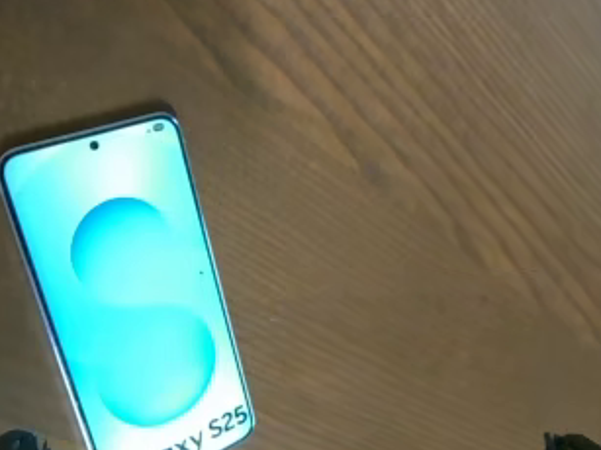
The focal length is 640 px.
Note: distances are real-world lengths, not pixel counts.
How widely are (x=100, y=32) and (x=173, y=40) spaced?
0.029 metres

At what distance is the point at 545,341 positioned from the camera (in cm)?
43.1

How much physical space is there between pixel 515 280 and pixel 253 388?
200 mm

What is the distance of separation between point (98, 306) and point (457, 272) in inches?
8.35

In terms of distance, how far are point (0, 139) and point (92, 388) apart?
9.5 centimetres

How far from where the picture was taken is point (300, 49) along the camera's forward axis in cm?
28.9

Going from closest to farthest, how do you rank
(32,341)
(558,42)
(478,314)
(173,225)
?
(32,341) < (173,225) < (478,314) < (558,42)

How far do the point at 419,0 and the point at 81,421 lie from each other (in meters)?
0.256

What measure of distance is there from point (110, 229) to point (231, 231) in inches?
2.28

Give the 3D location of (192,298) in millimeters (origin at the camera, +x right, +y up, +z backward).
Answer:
(-43, -30, -255)

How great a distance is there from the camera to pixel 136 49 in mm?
243

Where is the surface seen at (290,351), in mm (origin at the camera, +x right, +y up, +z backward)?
(-5, -60, -299)

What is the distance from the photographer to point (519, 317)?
1.342 ft

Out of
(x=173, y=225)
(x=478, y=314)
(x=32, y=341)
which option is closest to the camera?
(x=32, y=341)

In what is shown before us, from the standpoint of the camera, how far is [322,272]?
307 millimetres

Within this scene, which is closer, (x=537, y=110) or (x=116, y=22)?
(x=116, y=22)

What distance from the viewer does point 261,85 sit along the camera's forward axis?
278 mm

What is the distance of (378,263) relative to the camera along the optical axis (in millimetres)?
329

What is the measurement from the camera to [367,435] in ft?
1.099

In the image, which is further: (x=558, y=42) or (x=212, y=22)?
(x=558, y=42)

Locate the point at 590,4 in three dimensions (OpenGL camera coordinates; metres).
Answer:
(0.191, 0.146, -0.426)

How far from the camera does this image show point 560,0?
0.406 metres

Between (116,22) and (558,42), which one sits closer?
(116,22)
